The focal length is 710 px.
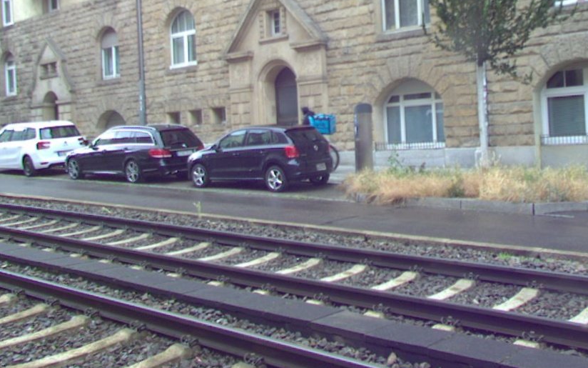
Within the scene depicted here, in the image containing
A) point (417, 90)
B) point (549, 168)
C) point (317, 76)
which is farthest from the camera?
point (317, 76)

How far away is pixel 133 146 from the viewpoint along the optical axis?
62.4 ft

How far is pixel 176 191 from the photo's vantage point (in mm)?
17493

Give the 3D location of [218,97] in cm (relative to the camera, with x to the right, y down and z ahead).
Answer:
(-250, -279, 2350)

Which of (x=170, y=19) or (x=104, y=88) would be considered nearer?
(x=170, y=19)

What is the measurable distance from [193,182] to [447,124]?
6.39 m

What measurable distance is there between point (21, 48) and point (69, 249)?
25952 millimetres

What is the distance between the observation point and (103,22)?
1089 inches

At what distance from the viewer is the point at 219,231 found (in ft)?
34.0

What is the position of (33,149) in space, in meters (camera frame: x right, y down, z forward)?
(-8.03, -1.04, 22.25)

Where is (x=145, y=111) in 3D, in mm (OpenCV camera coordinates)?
(-5455, -2603, 26250)

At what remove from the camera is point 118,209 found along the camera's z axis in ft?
40.8

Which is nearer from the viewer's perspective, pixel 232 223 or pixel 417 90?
pixel 232 223

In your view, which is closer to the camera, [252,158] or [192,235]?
[192,235]

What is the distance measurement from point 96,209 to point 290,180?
4.26 metres

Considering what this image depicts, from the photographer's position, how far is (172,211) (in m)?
13.0

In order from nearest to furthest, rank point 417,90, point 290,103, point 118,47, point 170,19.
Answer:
point 417,90 < point 290,103 < point 170,19 < point 118,47

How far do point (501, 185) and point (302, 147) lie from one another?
4.87 meters

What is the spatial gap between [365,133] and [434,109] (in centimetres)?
285

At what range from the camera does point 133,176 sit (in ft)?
61.6

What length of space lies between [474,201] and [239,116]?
38.5 ft

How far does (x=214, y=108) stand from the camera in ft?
77.6

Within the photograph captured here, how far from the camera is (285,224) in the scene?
1092cm
